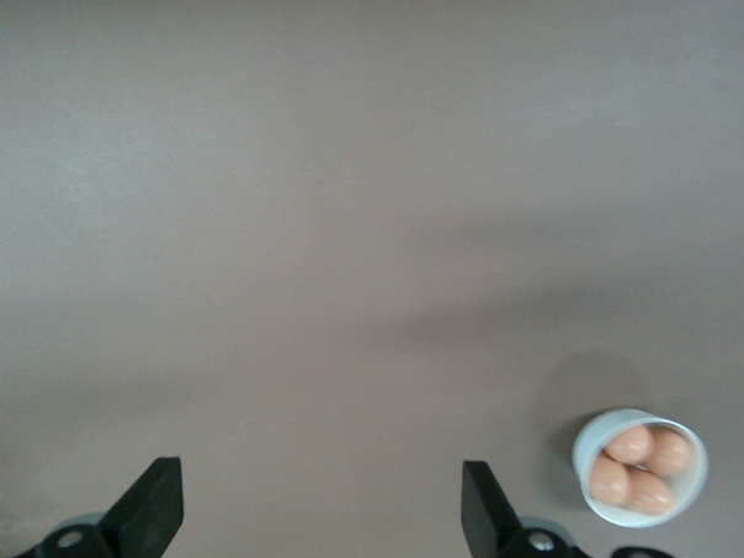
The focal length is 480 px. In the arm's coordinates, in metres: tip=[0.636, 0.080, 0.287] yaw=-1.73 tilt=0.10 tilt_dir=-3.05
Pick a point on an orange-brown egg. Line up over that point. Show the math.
Orange-brown egg: at (652, 498)
Spot straight below the gripper: (335, 295)
Error right in the picture ≈ 0.294 m
Error up in the picture ≈ -0.190 m
Picture right, in the arm's axes = (cos(yaw), sin(yaw)) = (cos(-1.73), sin(-1.73)) = (-0.159, -0.987)
Picture up, in the arm's axes = (-sin(yaw), cos(yaw)) = (0.987, -0.159)
Move = error right * picture right + error up * picture up = 0.294 * (-0.159, -0.987) + (-0.190) * (0.987, -0.159) = (-0.234, -0.260) m
New position = tip + move = (0.636, 0.080) + (-0.234, -0.260) = (0.402, -0.180) m
Distance to move = sqrt((-0.234)^2 + (-0.260)^2) = 0.350 m
Lined up before the move (within 0.02 m)? 0.350 >= 0.02, so no
